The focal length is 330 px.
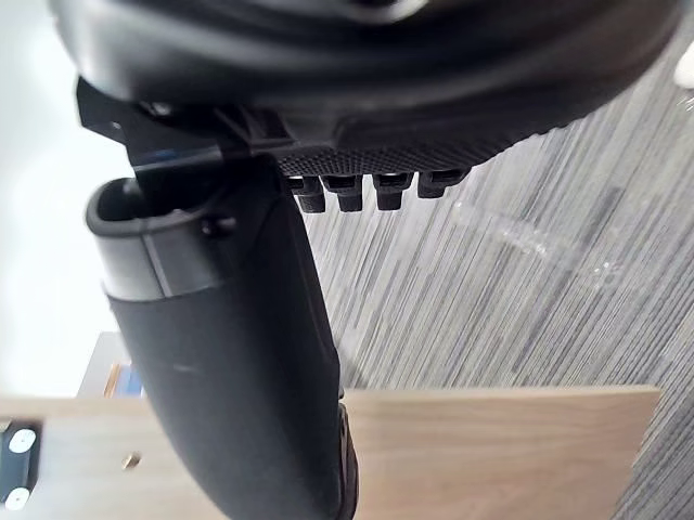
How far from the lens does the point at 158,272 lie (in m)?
0.05

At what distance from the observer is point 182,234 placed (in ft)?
0.16

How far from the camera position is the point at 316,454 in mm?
70

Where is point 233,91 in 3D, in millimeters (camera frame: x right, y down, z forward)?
(-17, -25, 48)

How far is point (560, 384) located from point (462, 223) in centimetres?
46.9

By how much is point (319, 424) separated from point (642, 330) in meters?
0.71

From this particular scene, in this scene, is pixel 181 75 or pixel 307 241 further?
pixel 307 241

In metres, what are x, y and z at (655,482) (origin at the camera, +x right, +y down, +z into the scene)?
(0.483, 0.350, 0.511)

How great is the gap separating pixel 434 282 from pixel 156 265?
0.99m

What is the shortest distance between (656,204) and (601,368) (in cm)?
31.3

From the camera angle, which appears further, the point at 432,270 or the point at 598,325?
the point at 432,270

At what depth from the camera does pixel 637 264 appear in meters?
0.59

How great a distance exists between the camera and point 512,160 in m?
0.85

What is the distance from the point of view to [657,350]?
54.3 cm

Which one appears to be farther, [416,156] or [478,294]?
[478,294]

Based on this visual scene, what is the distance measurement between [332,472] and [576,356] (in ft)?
2.41

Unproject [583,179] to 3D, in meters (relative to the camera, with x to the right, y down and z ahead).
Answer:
(0.483, -0.180, 0.689)

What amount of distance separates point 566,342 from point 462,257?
1.110ft

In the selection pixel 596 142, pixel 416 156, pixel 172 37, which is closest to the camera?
pixel 172 37

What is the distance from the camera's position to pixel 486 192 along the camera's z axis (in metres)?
0.90

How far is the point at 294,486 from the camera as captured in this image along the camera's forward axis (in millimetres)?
67

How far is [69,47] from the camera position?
46 mm

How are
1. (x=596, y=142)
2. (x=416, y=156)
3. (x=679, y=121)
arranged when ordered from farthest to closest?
(x=596, y=142), (x=679, y=121), (x=416, y=156)
